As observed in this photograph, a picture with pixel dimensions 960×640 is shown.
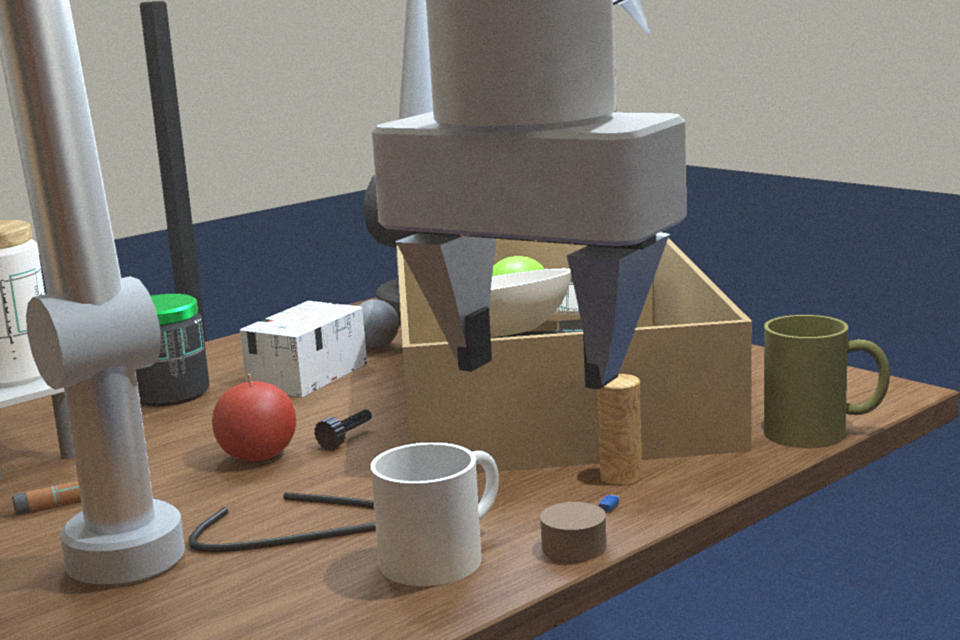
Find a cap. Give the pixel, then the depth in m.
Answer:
(573, 531), 0.957 m

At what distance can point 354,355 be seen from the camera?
56.39 inches

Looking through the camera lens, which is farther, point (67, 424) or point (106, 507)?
point (67, 424)

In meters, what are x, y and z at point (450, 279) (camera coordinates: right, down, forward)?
(-0.012, -0.017, 0.537)

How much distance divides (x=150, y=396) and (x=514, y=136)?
940 mm

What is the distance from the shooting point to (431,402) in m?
1.115

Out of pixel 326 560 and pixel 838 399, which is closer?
pixel 326 560

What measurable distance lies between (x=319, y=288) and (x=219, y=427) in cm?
355.2

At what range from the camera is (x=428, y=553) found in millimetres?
933

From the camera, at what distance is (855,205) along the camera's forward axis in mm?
5566

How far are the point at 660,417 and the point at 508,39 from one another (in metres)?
0.701

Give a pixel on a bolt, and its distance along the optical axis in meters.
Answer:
(337, 431), 1.199 meters

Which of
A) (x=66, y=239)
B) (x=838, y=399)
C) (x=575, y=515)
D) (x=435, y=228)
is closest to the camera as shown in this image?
(x=435, y=228)

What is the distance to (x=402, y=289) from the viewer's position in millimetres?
1288

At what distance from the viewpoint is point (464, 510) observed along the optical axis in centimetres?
93.8

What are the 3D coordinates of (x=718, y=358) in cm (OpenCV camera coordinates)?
(20.6, 3.3, 112.3)

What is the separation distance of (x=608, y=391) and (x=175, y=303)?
516 millimetres

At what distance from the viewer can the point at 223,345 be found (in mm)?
1558

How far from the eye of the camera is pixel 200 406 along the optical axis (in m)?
1.349
